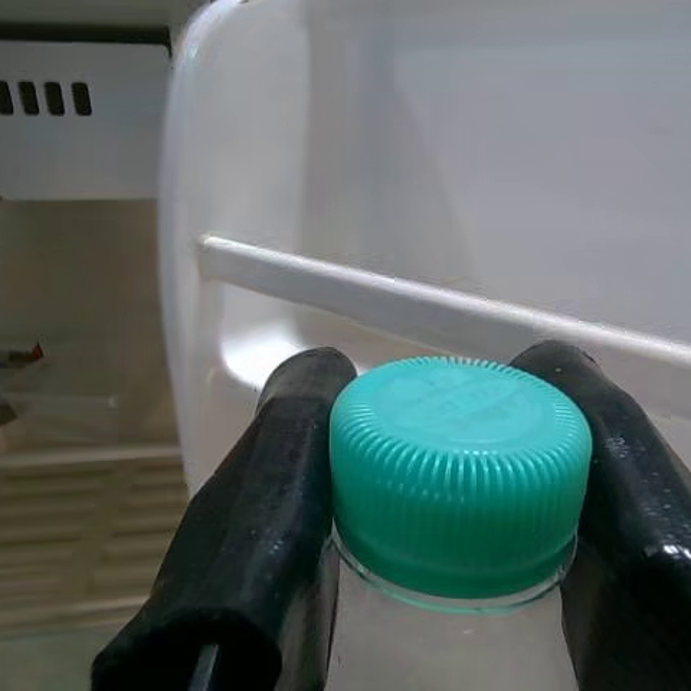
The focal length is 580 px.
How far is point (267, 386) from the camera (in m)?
0.086
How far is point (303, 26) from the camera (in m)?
0.215
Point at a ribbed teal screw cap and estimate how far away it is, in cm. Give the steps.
Pixel: (459, 457)
Edges: (331, 466), (584, 490)
Apparent size = sqrt((584 - 331)^2 + (490 - 466)^2) = 254 px
Real size ≈ 2.8 cm
Depth = focal length * real size / apparent size = 580 * 2.8 / 254 = 6.4 cm
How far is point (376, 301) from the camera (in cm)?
16.6
